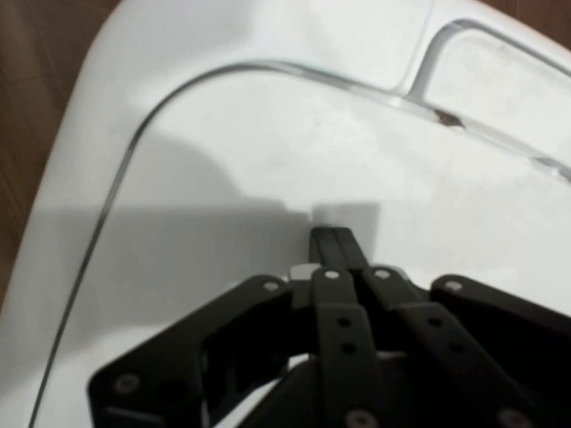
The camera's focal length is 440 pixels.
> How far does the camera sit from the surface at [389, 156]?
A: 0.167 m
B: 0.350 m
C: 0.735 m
A
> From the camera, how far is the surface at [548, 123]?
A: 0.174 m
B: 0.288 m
A
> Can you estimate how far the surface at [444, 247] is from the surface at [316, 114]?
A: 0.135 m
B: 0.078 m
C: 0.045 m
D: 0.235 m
B
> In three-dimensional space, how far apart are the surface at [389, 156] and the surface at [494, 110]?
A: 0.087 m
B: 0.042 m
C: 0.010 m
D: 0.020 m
B
